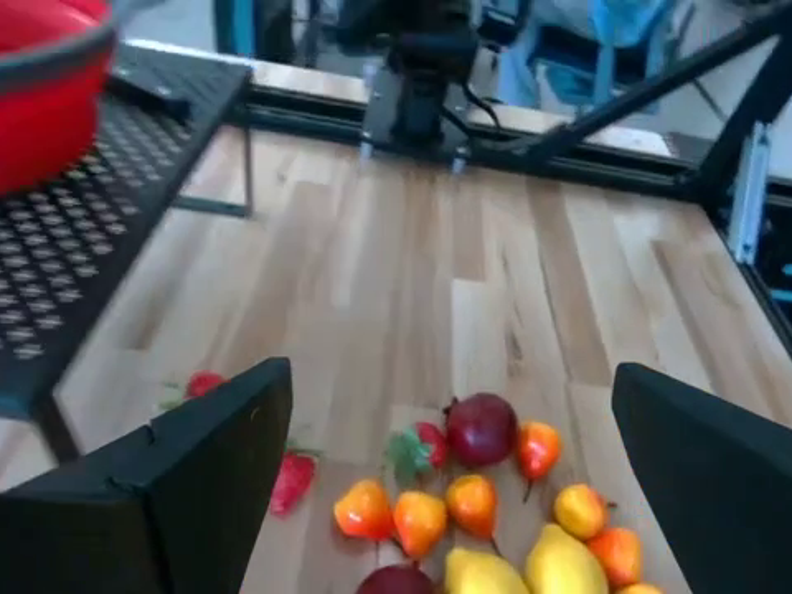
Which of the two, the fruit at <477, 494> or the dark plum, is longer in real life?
the dark plum
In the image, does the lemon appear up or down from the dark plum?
down
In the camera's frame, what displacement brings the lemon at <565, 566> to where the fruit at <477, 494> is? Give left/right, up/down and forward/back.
1.7 inches left; 1.1 inches up; 1.3 inches forward
